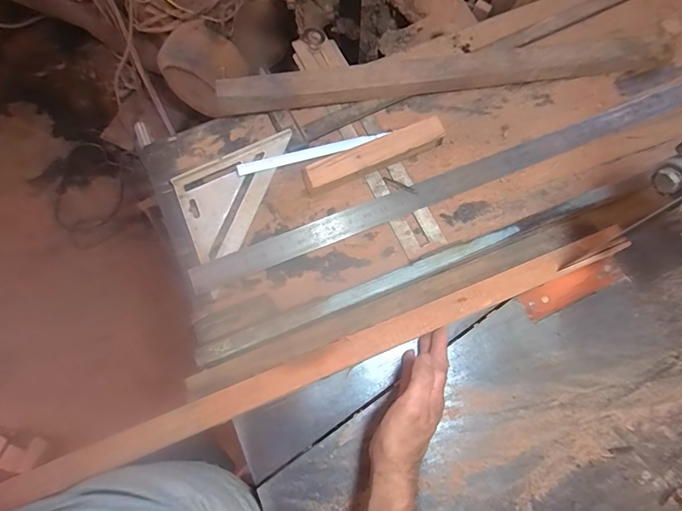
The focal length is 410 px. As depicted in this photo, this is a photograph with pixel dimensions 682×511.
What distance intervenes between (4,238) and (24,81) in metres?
0.62

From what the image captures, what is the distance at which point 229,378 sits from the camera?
49.2 centimetres

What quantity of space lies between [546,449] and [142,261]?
4.570ft

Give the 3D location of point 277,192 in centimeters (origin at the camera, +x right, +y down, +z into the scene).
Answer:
(-9.4, -9.3, 60.6)

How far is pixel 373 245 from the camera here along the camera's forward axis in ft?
1.88

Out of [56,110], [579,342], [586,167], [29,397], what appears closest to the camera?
[579,342]

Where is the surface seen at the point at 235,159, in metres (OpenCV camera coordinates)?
(-0.152, -0.139, 0.593)

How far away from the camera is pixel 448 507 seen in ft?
1.53

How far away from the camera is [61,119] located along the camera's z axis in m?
1.61

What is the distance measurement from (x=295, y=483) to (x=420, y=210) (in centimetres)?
38.3

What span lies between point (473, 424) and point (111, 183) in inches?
60.71

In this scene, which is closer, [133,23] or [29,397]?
[133,23]

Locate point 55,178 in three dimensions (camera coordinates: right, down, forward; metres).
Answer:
(-1.072, -0.290, 1.544)

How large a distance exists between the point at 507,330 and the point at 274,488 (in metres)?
0.34

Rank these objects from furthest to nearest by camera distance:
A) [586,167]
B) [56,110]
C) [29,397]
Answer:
[56,110] → [29,397] → [586,167]

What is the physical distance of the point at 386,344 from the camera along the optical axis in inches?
19.18

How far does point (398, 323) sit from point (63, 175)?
5.204ft

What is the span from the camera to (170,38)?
1.14m

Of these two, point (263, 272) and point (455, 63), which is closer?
point (263, 272)

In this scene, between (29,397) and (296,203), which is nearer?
(296,203)

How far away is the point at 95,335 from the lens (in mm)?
1429

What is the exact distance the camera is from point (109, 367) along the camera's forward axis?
4.623 feet

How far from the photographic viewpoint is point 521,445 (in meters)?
0.49
